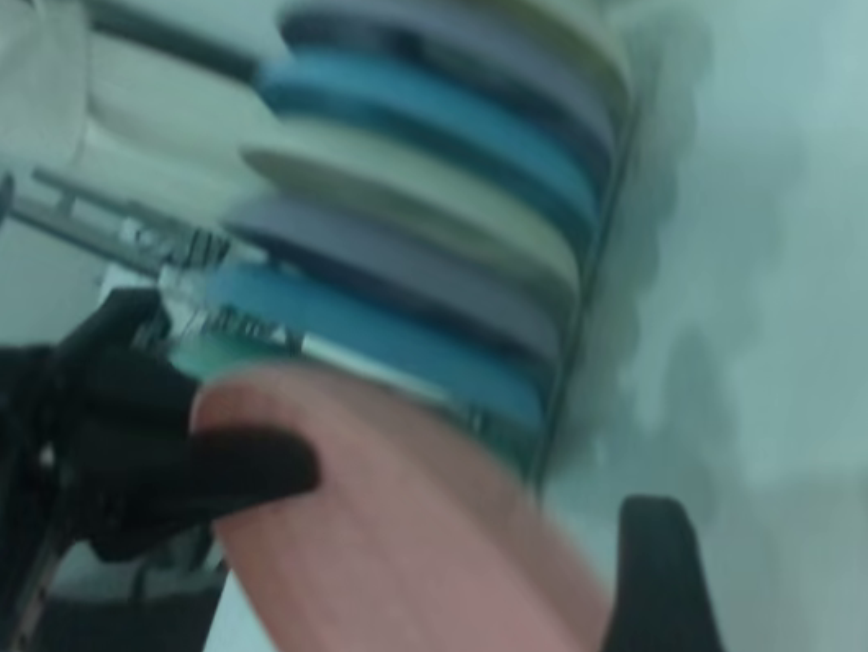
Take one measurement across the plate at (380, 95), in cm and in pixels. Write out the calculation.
Real size ≈ 17.0 cm
Opposite edges: (283, 61), (597, 206)
Size in pixels = √((597 - 283)² + (206 - 61)²) = 346 px
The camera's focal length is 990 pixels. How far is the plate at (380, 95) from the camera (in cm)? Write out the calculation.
Distance = focal length × real size / size in pixels = 990 × 17.0 / 346 = 48.6 cm
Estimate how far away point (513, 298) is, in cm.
48.2
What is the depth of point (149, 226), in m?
2.140
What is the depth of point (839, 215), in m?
0.421
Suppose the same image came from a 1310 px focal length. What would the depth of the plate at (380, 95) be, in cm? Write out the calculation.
Distance = focal length × real size / size in pixels = 1310 × 17.0 / 346 = 64.4 cm
